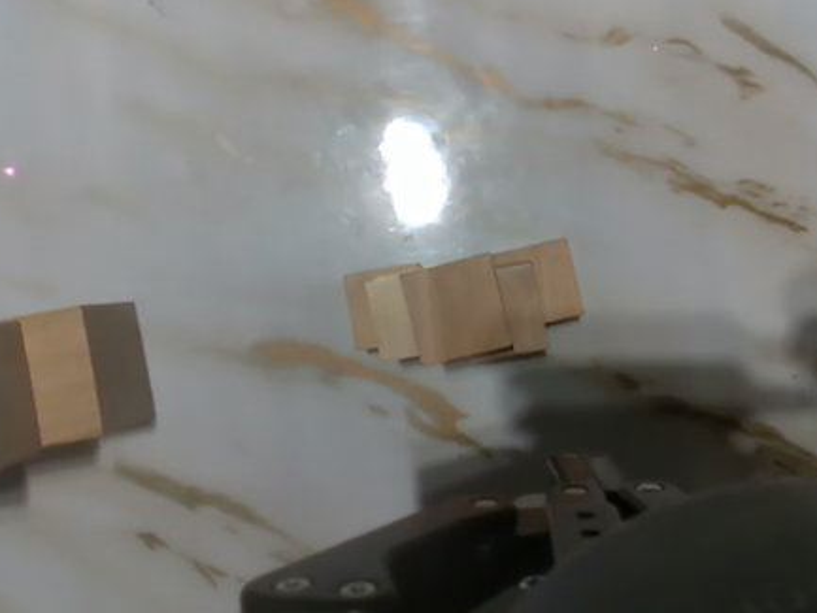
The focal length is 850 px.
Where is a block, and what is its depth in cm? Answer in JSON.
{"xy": [85, 351], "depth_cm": 30.8}
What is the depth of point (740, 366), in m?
0.350
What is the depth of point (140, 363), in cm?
35.2
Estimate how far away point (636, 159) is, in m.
0.350
